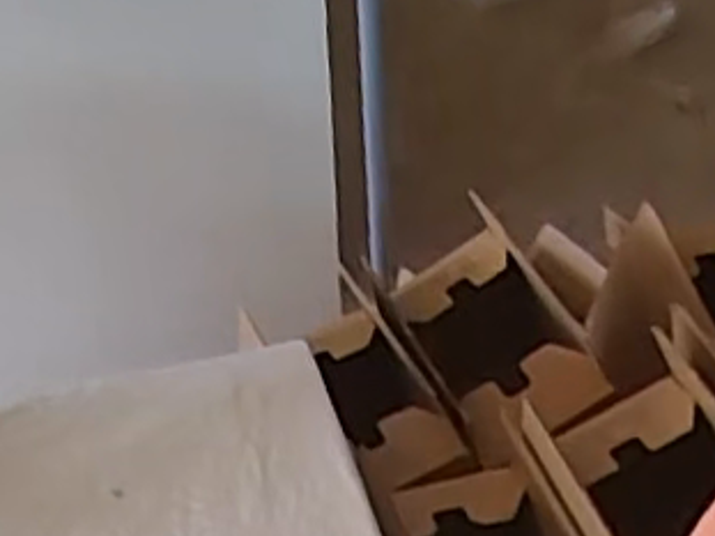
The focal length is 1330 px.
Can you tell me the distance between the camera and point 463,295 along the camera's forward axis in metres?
1.182

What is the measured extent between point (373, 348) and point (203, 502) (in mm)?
319

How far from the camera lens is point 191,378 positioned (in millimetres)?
972

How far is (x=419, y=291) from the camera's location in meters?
1.197

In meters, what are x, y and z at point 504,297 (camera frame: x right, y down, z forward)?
(0.129, 0.026, 1.180)

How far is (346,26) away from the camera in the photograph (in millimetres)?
1050

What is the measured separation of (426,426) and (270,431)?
6.39 inches

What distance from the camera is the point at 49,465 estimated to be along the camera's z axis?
3.020 ft

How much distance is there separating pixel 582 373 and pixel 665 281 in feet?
0.473

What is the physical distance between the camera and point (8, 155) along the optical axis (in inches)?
43.88

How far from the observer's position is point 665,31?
242.8 centimetres

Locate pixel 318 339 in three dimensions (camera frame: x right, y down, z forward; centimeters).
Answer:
(-3.5, 6.3, 117.4)

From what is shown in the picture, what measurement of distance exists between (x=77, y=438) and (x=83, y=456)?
0.018 metres

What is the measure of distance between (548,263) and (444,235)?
133.7cm

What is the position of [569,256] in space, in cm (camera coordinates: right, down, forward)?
(22.6, -1.3, 143.2)

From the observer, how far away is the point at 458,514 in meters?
0.957

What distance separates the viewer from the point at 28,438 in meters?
0.936
